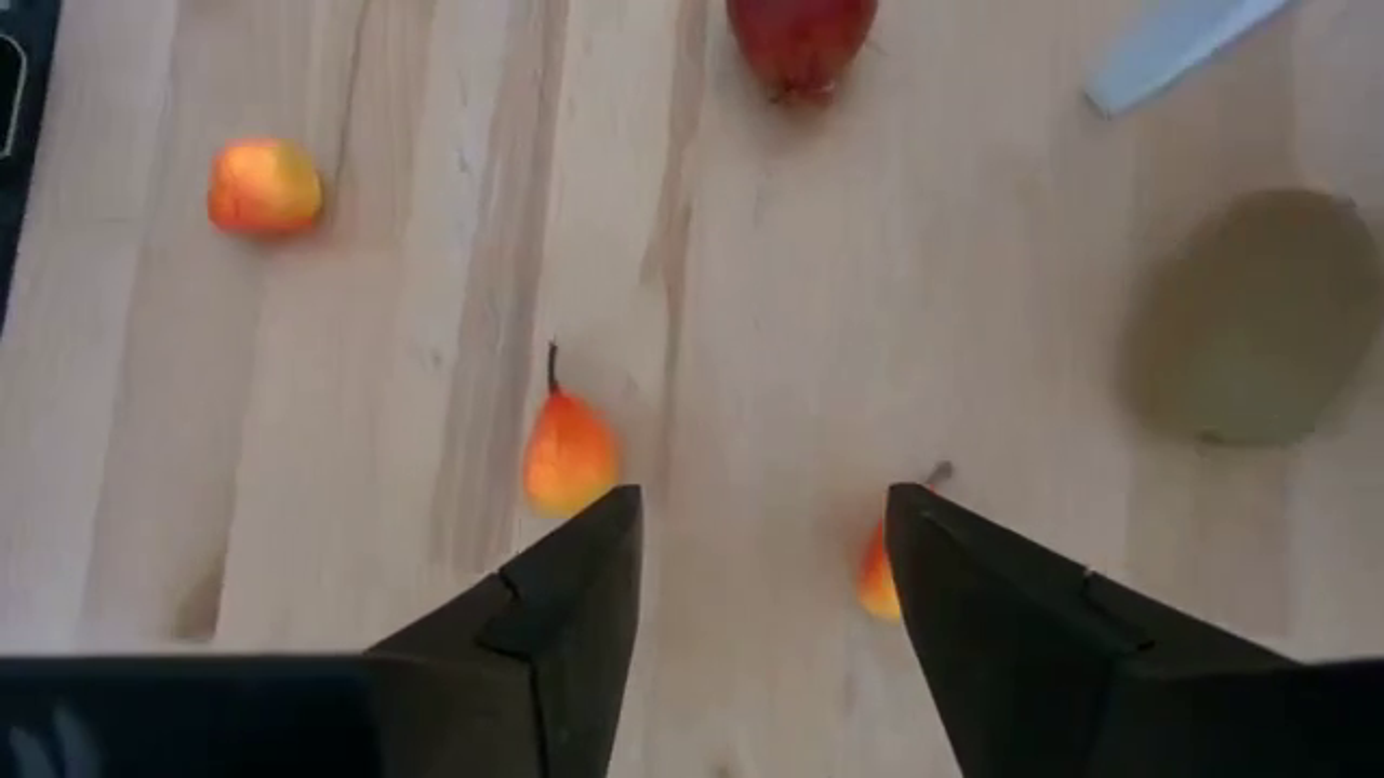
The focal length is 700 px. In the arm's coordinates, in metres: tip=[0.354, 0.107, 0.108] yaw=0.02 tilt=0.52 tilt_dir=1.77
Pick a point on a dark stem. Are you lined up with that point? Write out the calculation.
Dark stem: pixel (552, 379)
Going straight down, the gripper lands at: (766, 505)
Error right in the image ≈ -0.067 m
Error up in the image ≈ 0.039 m
Image right, in the arm's axes = (cos(yaw), sin(yaw)) = (cos(0.02), sin(0.02)) = (1.000, 0.020)
Image up, in the arm's axes = (-sin(yaw), cos(yaw)) = (-0.020, 1.000)
Move = error right * image right + error up * image up = -0.067 * (1.000, 0.020) + 0.039 * (-0.020, 1.000) = (-0.068, 0.038) m
Goal = tip + move = (0.354, 0.107) + (-0.068, 0.038) = (0.286, 0.145) m
Distance to move = sqrt((-0.068)^2 + 0.038^2) = 0.078 m
Lined up (within 0.02 m)? 0.078 >= 0.02, so no
